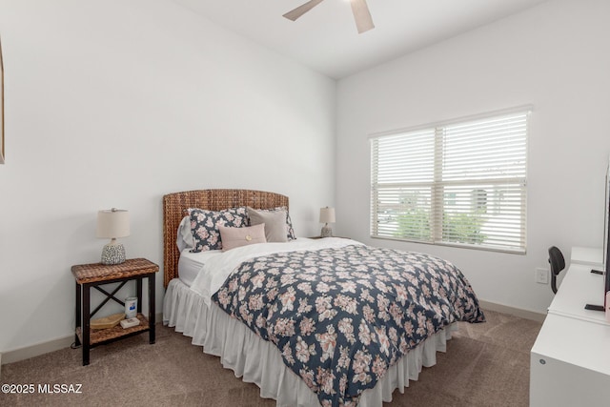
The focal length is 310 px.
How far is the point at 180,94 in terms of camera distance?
9.86 feet

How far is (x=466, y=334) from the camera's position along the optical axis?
2650 millimetres

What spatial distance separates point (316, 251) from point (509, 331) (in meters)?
1.84

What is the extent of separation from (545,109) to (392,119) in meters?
1.61

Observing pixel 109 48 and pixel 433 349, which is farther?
pixel 109 48

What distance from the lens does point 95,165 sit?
250 cm

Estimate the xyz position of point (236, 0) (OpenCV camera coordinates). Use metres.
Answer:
(-0.64, -1.89, 2.87)

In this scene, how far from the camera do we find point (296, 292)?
1705 millimetres

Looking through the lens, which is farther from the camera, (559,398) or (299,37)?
(299,37)

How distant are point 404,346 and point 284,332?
67 centimetres

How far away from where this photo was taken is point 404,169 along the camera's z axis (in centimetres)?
397

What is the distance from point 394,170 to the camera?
408cm

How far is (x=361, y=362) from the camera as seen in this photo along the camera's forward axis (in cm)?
140

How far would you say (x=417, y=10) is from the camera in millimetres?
2982

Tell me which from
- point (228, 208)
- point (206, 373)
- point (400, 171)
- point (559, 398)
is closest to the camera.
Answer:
point (559, 398)

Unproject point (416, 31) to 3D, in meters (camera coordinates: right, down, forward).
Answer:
(1.22, -1.87, 3.36)

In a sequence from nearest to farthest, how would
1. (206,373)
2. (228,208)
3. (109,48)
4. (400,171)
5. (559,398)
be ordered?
(559,398), (206,373), (109,48), (228,208), (400,171)

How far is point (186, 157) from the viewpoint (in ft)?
10.0

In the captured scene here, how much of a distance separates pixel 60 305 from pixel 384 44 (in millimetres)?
4043

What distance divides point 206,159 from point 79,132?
1.10 meters

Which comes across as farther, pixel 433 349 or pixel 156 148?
pixel 156 148

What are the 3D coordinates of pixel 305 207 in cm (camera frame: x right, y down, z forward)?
(1, 5, 428)

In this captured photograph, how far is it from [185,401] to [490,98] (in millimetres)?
3716
